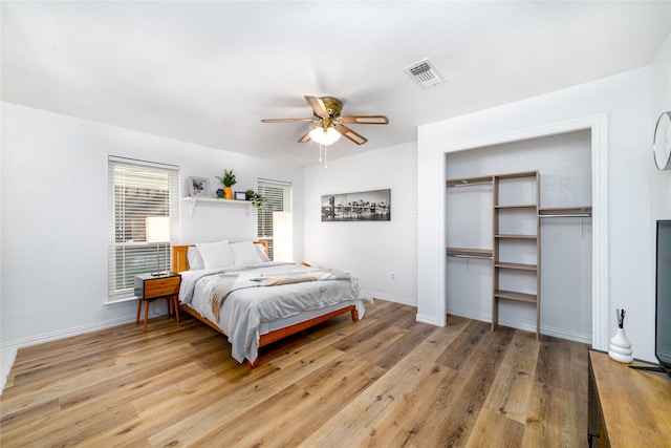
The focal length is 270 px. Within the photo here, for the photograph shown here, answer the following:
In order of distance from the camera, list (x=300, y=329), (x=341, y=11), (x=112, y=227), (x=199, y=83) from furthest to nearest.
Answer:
(x=112, y=227)
(x=300, y=329)
(x=199, y=83)
(x=341, y=11)

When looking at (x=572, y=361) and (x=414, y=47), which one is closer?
(x=414, y=47)

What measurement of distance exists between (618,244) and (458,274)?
5.66ft

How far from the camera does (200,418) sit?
184 cm

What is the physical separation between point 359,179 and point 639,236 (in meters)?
3.58

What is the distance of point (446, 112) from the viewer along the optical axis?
126 inches

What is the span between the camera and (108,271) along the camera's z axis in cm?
353

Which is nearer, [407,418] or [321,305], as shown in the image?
[407,418]

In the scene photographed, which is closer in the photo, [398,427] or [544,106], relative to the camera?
[398,427]

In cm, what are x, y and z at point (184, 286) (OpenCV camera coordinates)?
(-191, 80, 347)

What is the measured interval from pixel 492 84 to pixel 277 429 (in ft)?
10.8

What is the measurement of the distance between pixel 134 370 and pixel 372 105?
342 centimetres

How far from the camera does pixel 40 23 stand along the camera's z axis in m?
1.79

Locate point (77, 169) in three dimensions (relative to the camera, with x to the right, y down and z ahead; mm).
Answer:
(-3081, -650, 3275)

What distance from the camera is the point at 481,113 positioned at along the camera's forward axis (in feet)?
10.4

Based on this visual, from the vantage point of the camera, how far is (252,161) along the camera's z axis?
5035mm

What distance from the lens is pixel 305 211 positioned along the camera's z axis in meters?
5.95

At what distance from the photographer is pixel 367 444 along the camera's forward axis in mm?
1619

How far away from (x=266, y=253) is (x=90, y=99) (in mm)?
3258

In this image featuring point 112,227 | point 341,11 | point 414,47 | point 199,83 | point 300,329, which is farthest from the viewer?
point 112,227

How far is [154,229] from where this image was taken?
11.6ft

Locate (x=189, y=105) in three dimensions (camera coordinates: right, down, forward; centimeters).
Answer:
(-158, -128, 296)

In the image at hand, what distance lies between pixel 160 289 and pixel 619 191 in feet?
16.0
